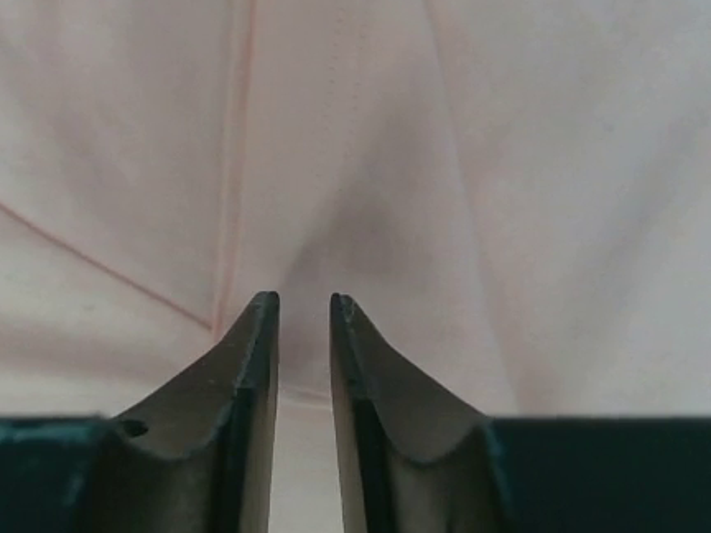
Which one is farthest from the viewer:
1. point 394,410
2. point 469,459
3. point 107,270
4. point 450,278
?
point 450,278

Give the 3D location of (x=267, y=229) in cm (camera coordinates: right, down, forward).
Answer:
(-2.2, -0.9, 16.2)

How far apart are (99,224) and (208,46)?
0.051 meters

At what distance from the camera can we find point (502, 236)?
17.7cm

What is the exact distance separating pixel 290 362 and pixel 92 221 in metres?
0.062

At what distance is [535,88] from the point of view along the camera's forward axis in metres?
0.170

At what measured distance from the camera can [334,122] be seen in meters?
0.162

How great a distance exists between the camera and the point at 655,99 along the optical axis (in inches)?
6.93

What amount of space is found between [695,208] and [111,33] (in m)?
0.162

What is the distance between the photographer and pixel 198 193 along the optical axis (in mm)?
157

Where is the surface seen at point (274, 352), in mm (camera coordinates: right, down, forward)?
(-16, 16, 124)

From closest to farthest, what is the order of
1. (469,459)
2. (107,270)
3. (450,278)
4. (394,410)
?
(469,459) < (394,410) < (107,270) < (450,278)

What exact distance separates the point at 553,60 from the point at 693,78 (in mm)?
40

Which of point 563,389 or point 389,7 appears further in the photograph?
point 563,389

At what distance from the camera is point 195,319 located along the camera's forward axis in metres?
0.163

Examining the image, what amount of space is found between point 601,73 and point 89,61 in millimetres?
131

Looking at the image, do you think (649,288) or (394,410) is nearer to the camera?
(394,410)

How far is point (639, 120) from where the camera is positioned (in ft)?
0.579

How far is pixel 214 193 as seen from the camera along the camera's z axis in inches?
6.22

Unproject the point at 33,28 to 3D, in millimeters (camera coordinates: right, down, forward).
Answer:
(-74, -55, 140)

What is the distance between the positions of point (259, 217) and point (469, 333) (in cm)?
6.5

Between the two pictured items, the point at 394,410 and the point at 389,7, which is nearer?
the point at 394,410

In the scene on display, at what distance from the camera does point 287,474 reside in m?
0.176
